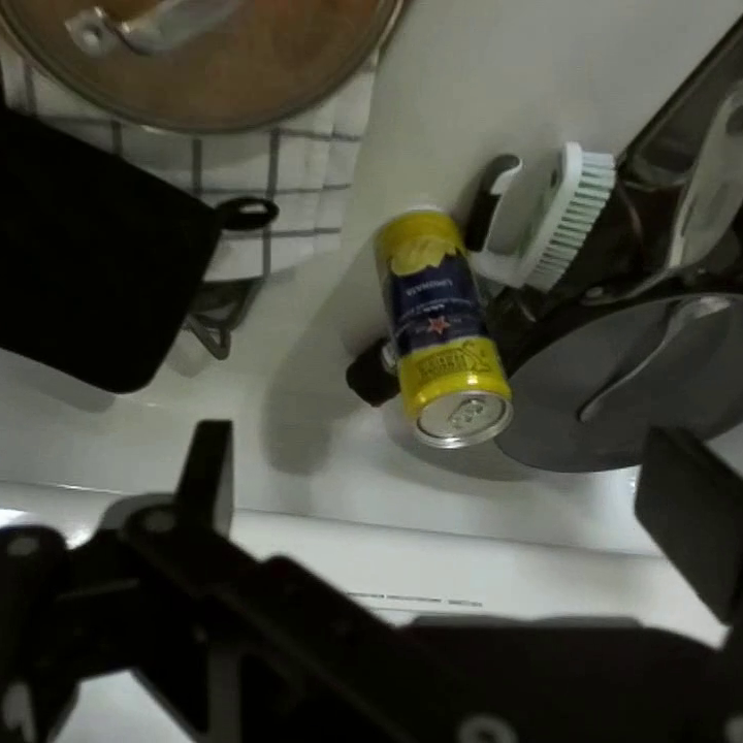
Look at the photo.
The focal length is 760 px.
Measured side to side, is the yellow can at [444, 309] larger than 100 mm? No
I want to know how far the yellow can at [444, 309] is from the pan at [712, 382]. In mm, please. That's roughly 264 mm.
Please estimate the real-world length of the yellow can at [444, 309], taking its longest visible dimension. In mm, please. 149 mm end to end.
